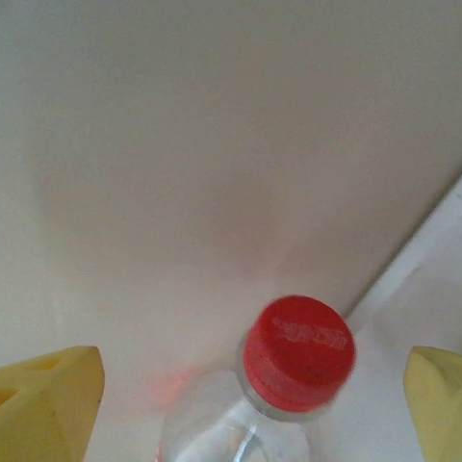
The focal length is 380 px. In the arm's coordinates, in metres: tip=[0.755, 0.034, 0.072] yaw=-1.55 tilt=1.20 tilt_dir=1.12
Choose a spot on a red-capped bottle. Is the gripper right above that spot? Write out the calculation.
Red-capped bottle: pixel (314, 337)
Spot straight below the gripper: (275, 362)
Gap right in the picture ≈ 0.001 m
Gap up in the picture ≈ 0.006 m
Picture right, in the arm's axes = (cos(yaw), sin(yaw)) = (cos(-1.55), sin(-1.55)) = (0.021, -1.000)
Picture up, in the arm's axes = (-sin(yaw), cos(yaw)) = (1.000, 0.021)
Move = gap right × picture right + gap up × picture up = 0.001 × (0.021, -1.000) + 0.006 × (1.000, 0.021) = (0.006, -0.001) m
Goal = tip + move = (0.755, 0.034) + (0.006, -0.001) = (0.761, 0.033) m
Distance to move = √(0.006² + (-0.001)²) = 0.006 m
Lined up (within 0.02 m)? 0.006 < 0.02, so yes
